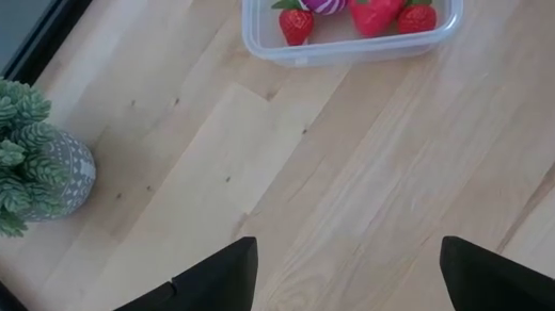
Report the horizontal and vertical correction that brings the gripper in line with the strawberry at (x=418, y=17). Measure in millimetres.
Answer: right by 70; up by 97
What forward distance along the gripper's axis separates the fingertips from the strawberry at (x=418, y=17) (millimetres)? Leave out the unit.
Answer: 220
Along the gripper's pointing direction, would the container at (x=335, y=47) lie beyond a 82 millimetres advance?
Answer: Yep.
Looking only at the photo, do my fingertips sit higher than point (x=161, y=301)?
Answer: Yep.
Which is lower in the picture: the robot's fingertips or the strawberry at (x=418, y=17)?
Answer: The robot's fingertips.
